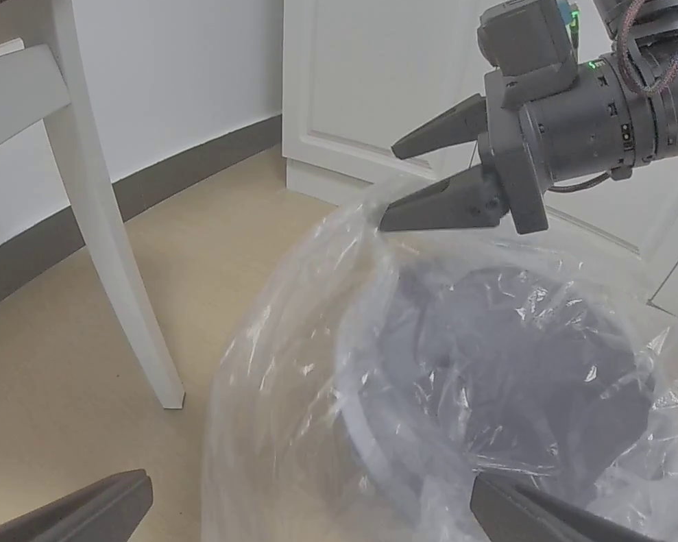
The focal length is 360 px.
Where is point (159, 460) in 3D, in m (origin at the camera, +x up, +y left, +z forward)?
(-0.209, 0.198, 0.328)

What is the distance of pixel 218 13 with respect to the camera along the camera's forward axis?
2.236 feet

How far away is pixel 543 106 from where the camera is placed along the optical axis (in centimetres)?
14.8

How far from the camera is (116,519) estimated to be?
6.3 centimetres

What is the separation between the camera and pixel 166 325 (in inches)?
18.99

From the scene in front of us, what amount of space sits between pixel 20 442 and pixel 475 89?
0.820 meters

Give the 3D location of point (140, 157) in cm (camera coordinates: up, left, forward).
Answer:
(24.8, 41.2, 66.5)

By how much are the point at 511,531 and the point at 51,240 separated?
0.750 metres

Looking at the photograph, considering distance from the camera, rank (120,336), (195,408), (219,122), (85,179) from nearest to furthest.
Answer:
(85,179) < (195,408) < (120,336) < (219,122)

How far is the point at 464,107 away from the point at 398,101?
0.416 meters

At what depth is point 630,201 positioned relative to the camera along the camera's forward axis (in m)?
0.480

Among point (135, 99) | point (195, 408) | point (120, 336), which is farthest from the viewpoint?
point (135, 99)

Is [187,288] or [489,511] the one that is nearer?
[489,511]

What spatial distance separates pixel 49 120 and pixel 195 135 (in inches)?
26.60

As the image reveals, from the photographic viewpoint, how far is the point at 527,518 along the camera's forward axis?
6.3 cm

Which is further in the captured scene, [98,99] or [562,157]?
[98,99]

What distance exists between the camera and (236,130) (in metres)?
0.898

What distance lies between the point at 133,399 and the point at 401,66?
0.652m

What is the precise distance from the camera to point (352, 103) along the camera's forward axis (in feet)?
2.109

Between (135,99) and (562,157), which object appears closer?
(562,157)

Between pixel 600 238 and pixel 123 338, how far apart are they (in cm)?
78.3

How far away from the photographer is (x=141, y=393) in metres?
0.390

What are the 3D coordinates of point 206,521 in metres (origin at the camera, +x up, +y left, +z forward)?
(-0.251, 0.130, 0.287)
